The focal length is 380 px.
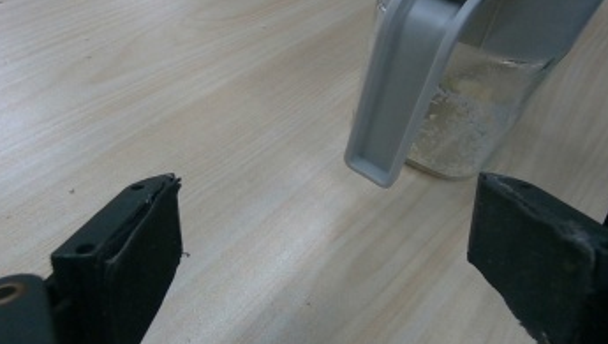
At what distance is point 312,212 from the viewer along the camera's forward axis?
0.16m

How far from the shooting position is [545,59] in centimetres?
13.2

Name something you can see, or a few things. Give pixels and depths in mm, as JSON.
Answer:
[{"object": "grey handle", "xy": [406, 78], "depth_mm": 123}, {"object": "jug", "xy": [485, 60], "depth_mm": 136}]

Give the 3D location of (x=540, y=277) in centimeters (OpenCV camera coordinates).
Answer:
(4.6, 2.0, 7.5)

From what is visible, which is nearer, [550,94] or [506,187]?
[506,187]

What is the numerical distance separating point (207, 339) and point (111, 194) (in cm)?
7.4

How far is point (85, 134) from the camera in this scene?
7.03 inches

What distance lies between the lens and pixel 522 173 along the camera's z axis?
0.619 ft

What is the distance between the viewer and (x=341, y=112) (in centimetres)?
20.7

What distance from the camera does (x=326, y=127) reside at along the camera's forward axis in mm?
198

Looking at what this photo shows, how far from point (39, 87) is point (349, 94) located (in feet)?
0.55

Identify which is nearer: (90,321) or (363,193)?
(90,321)

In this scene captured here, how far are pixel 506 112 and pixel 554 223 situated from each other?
94mm

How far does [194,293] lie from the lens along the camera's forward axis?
13.7cm

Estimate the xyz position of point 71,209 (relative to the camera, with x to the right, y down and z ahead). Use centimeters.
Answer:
(-9.5, 1.5, 15.2)

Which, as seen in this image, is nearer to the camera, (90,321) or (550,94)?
(90,321)

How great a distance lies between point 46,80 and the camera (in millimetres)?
202

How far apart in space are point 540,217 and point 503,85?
83 millimetres
